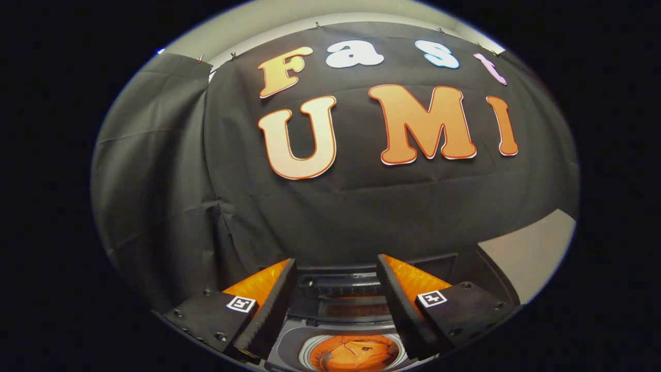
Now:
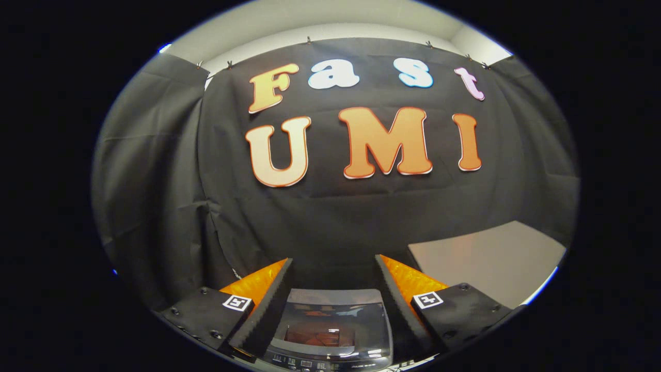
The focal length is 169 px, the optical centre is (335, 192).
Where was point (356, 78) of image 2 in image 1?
[380, 57]
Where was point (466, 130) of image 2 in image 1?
[500, 113]
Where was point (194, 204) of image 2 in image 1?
[204, 205]
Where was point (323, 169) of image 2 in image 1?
[354, 155]
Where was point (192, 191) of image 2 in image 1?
[201, 191]
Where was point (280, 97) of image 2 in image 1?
[295, 78]
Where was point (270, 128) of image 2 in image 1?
[287, 112]
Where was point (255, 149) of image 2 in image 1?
[270, 137]
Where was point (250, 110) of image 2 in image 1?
[261, 95]
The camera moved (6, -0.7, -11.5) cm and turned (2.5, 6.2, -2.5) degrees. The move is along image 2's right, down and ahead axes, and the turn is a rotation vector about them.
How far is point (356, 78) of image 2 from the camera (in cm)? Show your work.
Same point in image 1: (380, 57)
Lens distortion: too large to triangulate
Estimated depth ≈ 62.1 cm
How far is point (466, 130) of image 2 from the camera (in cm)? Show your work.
Same point in image 1: (500, 113)
Lens distortion: too large to triangulate
Estimated depth ≈ 57.4 cm
